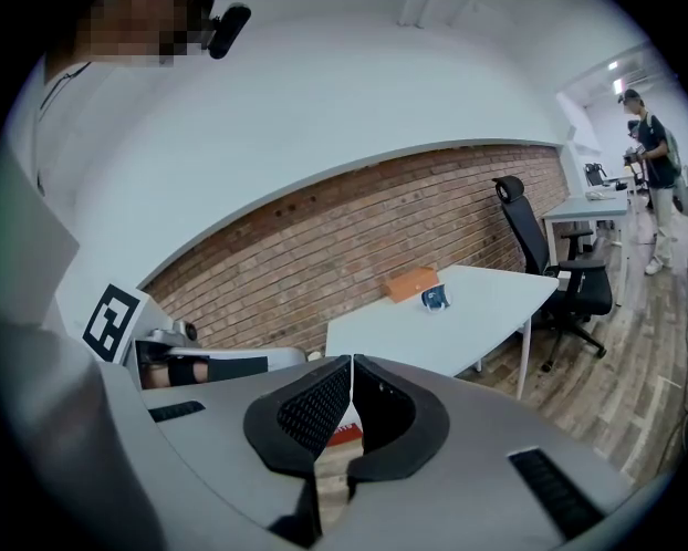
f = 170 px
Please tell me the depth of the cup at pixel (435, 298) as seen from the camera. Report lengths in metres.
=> 0.525 metres
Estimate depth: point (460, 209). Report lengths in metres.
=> 0.845 metres
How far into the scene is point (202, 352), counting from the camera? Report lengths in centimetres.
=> 8.6 centimetres
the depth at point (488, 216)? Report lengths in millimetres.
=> 857 millimetres
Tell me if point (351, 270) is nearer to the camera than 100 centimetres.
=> yes
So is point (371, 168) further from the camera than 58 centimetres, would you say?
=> yes
